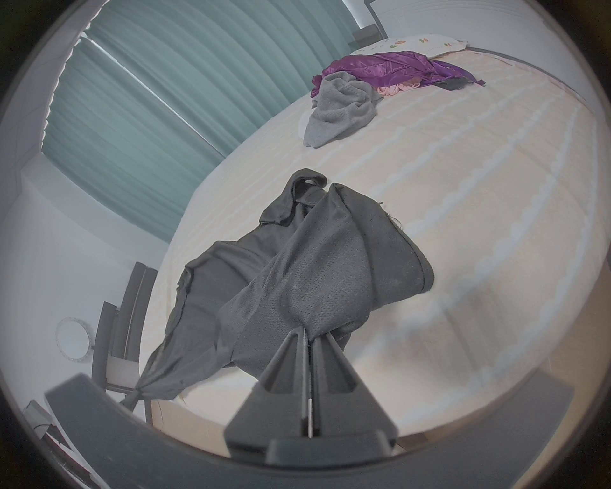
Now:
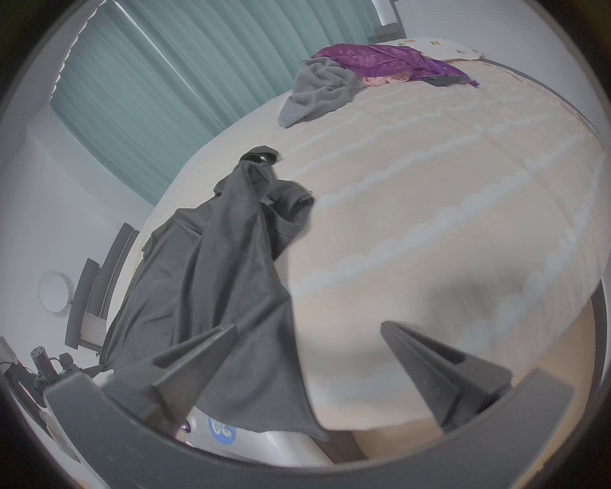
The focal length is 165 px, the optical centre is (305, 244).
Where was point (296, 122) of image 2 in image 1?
[328, 141]
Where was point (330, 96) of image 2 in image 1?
[360, 112]
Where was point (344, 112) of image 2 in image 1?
[378, 127]
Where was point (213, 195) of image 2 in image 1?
[257, 225]
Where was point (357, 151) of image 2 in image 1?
[421, 171]
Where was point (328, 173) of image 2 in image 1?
[403, 196]
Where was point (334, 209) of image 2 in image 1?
[428, 234]
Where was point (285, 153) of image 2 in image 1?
[335, 176]
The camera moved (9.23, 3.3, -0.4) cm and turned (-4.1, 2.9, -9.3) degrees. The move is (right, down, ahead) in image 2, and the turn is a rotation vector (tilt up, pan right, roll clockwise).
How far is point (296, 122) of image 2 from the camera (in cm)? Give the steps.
Match in image 1: (328, 141)
Lens distortion: too large to triangulate
Estimated depth ≈ 31.8 cm
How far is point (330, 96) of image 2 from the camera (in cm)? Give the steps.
Match in image 1: (360, 112)
Lens distortion: too large to triangulate
Estimated depth ≈ 26.5 cm
